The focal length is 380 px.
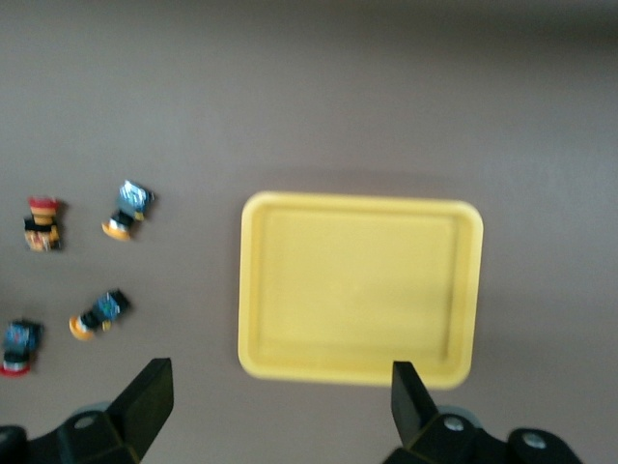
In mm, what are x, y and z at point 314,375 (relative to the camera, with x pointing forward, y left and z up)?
(532, -4, -202)

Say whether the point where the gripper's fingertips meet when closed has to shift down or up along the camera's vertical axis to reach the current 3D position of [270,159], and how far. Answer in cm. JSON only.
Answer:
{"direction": "up", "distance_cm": 16.5}

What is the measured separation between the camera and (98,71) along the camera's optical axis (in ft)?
1.754

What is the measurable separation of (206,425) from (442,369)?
1.209ft

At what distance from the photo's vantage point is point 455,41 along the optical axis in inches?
20.19

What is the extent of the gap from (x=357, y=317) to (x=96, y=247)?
1.330 ft

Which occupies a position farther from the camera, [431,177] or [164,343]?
[164,343]

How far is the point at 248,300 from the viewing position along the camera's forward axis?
1.730 ft

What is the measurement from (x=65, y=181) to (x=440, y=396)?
25.43 inches

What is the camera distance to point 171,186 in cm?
54.6

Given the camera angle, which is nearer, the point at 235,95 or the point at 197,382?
the point at 235,95

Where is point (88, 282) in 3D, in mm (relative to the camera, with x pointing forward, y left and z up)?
(563, 339, -75)

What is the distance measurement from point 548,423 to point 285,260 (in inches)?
18.23

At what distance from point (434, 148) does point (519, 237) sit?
17.8cm

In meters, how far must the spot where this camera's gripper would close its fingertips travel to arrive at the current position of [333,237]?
0.386

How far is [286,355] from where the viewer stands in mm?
559

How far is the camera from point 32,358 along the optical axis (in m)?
0.577

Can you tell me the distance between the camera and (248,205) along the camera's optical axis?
1.684ft

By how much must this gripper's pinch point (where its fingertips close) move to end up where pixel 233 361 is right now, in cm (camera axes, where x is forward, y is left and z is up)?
(40.1, 10.8, -13.3)

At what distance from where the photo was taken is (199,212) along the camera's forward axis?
547 millimetres

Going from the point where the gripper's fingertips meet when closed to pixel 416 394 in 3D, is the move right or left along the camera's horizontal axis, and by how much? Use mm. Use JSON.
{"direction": "right", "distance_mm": 45}

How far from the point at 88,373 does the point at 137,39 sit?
0.507 meters

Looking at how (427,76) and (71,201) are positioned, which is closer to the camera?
(427,76)

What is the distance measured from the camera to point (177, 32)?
526 mm

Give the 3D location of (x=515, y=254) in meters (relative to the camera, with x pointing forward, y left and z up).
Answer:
(0.534, -0.293, -0.030)
